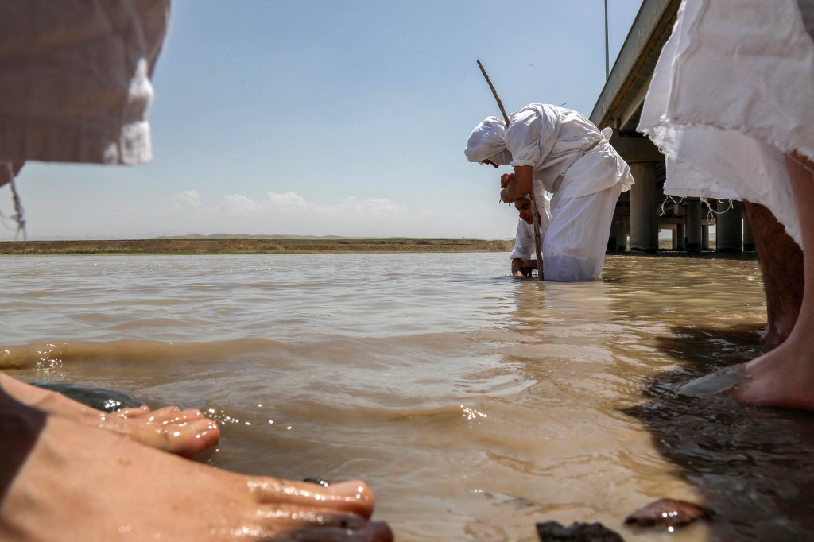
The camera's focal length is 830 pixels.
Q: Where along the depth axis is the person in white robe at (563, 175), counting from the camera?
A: It's 4.82 m away.
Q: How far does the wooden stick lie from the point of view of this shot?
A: Its depth is about 4.88 m.
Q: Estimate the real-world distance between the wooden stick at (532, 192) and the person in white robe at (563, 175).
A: It's about 0.20 m.
